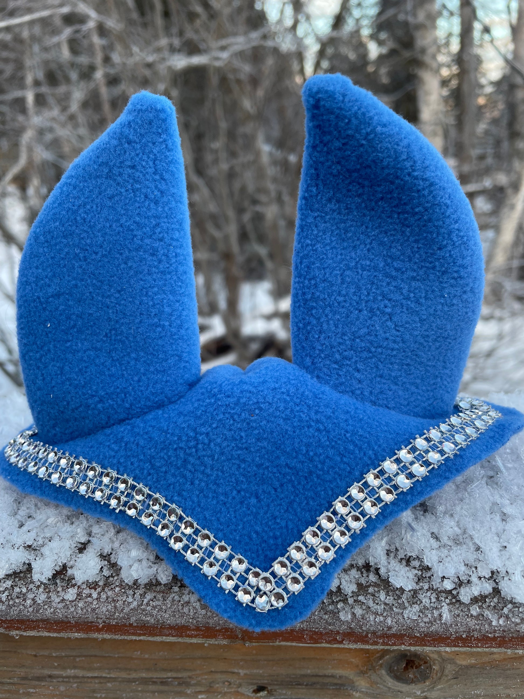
What's the camera's distance to the fleece ear cover seen at (112,282)? Use a full sentence.
Measured from the camera, the fleece ear cover seen at (112,282) is 0.187 m away.
please estimate depth for pixel (401,575)
Use a full sentence.
Measured from the camera, pixel (401,575) is 0.173 m away.
Could you check if the rhinestone trim seen at (297,551) is closer to the camera than 0.1 m? Return a boolean.
False
What's the distance between the fleece ear cover seen at (112,282) and the rhinestone trim seen at (297,551)? Use a full sentence.
The distance separating the fleece ear cover seen at (112,282) and the rhinestone trim seen at (297,551) is roughly 0.091 m.
Say how far pixel (378,454) is from pixel (223,537). Use a full sentence.
Pixel (223,537) lies at a distance from pixel (378,454) of about 0.047 m.
Give me the depth of pixel (378,454). Use a full sentence.
The camera sees pixel (378,454) at a depth of 0.174 m.
Estimate the distance that separates pixel (394,431) and pixel (401,575). Use a full sentence.
The actual distance between pixel (394,431) and pixel (401,575) is close to 0.039 m.
